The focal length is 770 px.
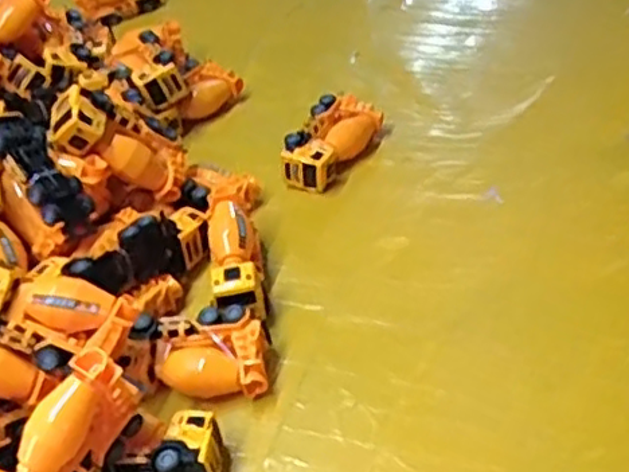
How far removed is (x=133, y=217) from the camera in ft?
1.877

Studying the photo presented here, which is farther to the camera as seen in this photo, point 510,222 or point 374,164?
point 374,164

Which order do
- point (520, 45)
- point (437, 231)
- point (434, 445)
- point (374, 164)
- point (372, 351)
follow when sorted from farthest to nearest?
point (520, 45), point (374, 164), point (437, 231), point (372, 351), point (434, 445)

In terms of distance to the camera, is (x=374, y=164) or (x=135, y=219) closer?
(x=135, y=219)

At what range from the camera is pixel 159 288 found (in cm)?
55.7

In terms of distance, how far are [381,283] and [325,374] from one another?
0.087 meters

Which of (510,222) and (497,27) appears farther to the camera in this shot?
(497,27)

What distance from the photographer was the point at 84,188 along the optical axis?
1.825ft

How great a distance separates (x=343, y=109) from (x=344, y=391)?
0.290 meters

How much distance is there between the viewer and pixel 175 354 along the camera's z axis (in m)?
0.514

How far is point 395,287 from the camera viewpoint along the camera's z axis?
55.8 cm

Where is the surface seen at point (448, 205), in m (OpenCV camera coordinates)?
(0.109, -0.025, 0.625)

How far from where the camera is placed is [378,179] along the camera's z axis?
0.661 metres

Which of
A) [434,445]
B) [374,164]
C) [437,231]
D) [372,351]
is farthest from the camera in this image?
[374,164]

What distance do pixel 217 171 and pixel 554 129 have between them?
0.982 ft

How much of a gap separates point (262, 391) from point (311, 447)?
0.054m

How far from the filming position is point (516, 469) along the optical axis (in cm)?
44.6

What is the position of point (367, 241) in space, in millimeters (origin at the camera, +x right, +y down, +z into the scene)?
(41, 4, 598)

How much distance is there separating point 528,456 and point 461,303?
0.126 m

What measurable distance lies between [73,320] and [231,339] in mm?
100

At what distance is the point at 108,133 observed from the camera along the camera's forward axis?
1.935ft

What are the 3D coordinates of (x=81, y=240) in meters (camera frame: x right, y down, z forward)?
(-0.162, 0.003, 0.538)

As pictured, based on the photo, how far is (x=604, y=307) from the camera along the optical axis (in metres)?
0.527
